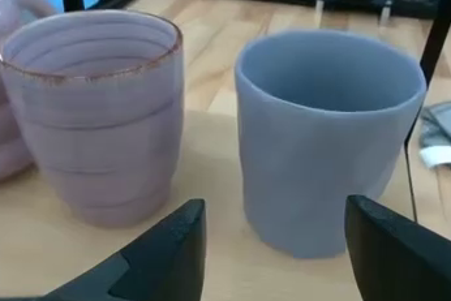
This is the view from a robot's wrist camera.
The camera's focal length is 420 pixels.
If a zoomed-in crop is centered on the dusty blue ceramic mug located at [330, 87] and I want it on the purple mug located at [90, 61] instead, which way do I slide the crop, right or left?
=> left
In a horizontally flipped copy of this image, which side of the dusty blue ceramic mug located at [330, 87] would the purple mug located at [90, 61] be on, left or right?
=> right
